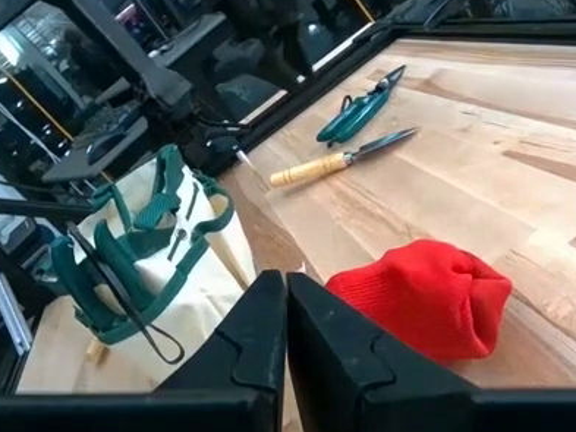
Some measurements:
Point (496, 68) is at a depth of 515 mm.
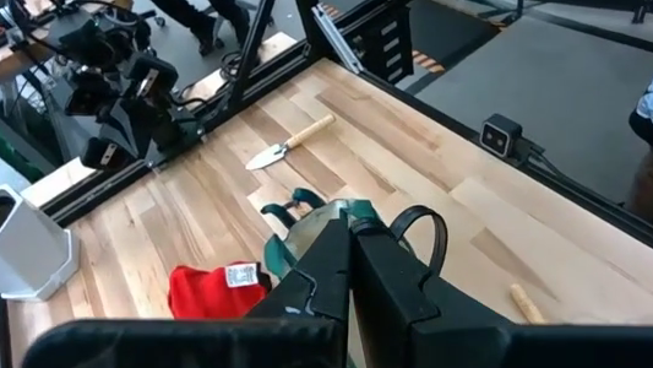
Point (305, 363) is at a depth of 35 mm.
